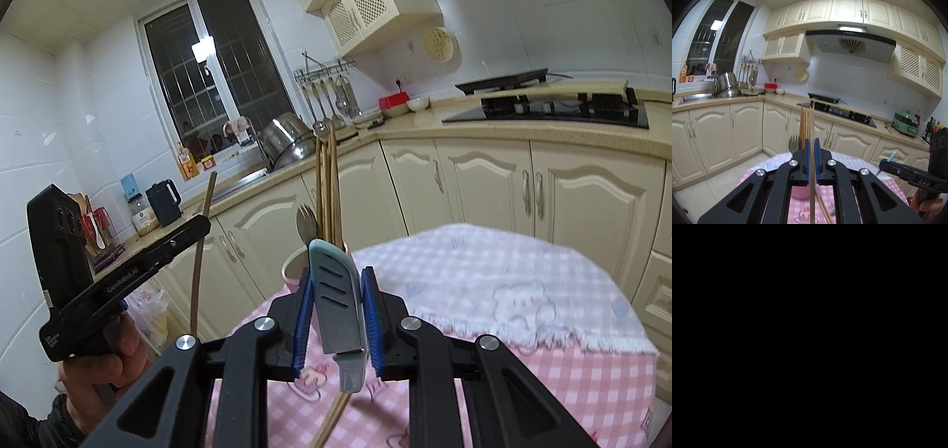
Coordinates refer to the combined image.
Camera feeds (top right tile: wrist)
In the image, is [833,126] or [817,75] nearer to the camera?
[833,126]

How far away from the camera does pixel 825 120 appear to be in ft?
2.772

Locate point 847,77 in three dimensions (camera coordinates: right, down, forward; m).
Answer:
(0.460, -0.480, 1.231)

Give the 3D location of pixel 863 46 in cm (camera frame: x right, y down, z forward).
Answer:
(55.3, -73.5, 84.5)

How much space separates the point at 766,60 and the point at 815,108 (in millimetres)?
1220

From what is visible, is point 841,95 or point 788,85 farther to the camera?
point 788,85

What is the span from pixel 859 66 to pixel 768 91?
4.473 feet

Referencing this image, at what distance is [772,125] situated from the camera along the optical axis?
1115 millimetres

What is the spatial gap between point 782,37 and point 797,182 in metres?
1.682

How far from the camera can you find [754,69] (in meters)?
1.387

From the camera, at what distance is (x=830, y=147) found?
2.814 ft

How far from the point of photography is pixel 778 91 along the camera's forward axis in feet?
5.205

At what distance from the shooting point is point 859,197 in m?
0.054

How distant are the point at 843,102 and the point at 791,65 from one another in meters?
0.978

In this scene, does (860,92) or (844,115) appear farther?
(860,92)

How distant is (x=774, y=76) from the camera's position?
1723 millimetres

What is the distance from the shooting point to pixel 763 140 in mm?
1259
